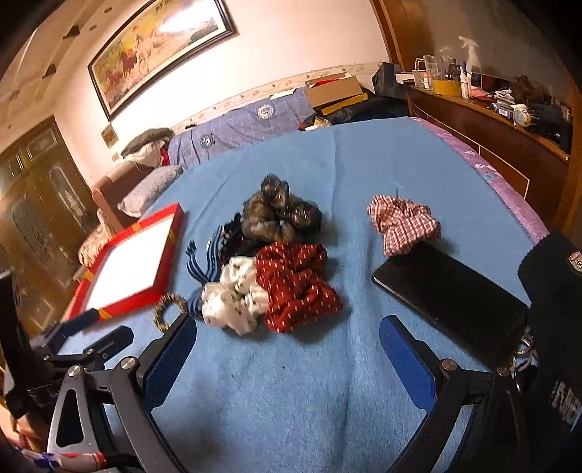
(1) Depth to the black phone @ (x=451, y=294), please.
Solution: 15.9 centimetres from the camera.
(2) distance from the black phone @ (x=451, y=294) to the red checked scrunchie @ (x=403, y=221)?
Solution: About 8.7 centimetres, straight-line.
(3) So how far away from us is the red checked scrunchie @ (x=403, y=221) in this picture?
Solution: Maybe 20.2 centimetres.
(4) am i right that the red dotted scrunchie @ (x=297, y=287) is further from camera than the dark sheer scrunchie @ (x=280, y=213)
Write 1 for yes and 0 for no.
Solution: 0
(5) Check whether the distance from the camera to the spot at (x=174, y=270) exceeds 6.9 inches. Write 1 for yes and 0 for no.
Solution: 1
